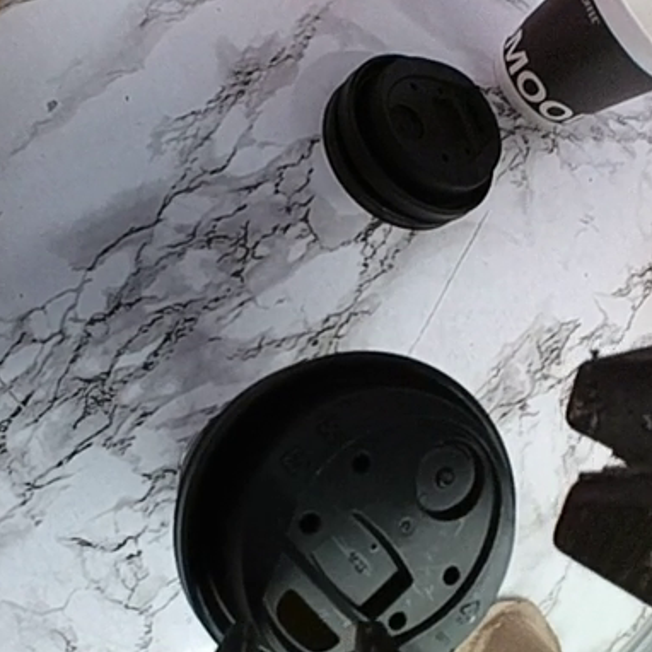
The arm sets a ruler down so it separates the black lid seen at (412,133) from the cup seen at (620,31). Which side of the ruler is the black lid seen at (412,133) on in the image, left or right?
1: left
2: right
1
In an image editor, if I drag the gripper horizontally until it overlaps the black lid seen at (412,133), which direction, left or right, do I drag?
1: right
2: left
1
